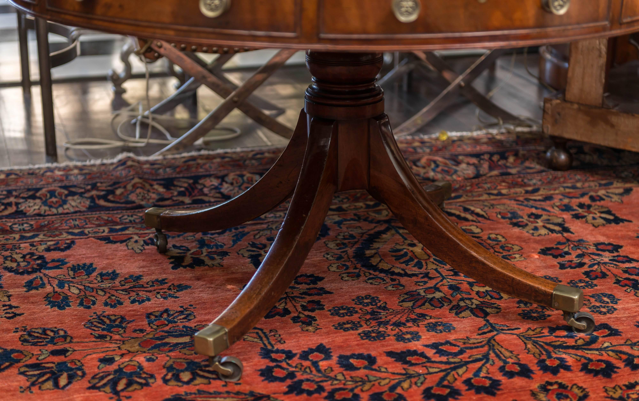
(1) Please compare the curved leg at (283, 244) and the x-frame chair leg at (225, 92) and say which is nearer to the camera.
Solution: The curved leg is closer to the camera.
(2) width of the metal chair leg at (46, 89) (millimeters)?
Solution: Close to 31 millimeters.
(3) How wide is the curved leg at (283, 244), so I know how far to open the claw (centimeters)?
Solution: 6.8 centimeters wide.
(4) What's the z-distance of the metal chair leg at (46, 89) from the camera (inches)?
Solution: Around 114.6 inches.
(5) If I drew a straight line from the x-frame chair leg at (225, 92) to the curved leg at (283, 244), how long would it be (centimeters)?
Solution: I'd say 98.6 centimeters.
